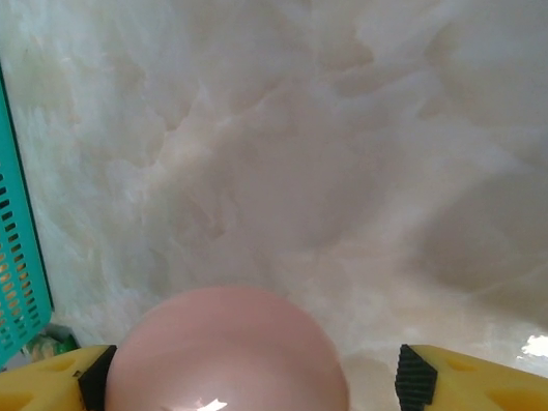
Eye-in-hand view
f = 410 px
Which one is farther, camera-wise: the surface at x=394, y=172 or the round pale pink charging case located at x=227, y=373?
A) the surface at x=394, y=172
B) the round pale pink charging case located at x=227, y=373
A) the surface at x=394, y=172
